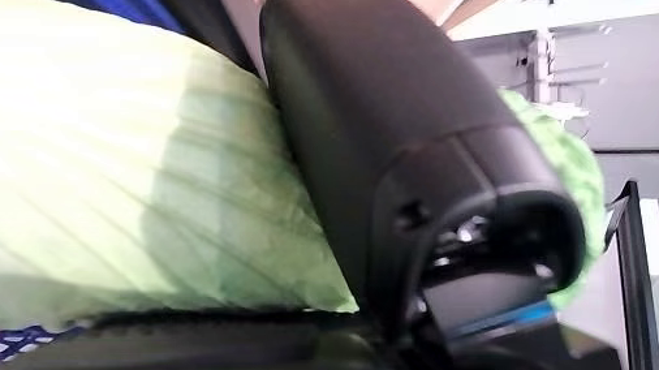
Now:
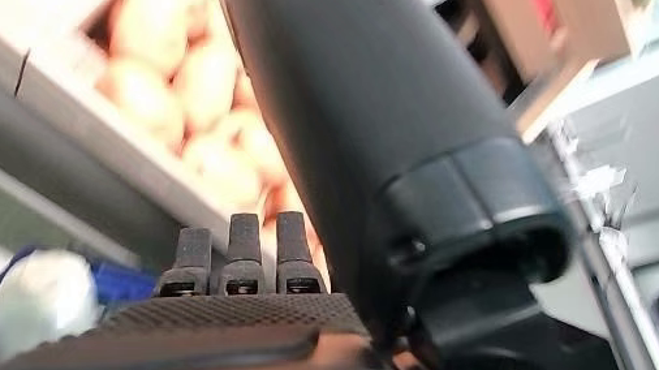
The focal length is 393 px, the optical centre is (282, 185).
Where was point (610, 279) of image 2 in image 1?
hidden
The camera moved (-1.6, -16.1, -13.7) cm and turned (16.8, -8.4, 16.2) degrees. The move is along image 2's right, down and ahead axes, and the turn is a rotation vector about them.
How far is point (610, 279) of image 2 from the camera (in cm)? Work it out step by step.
Match in image 1: hidden, so can't triangulate
Depth by eye ≈ 114.9 cm
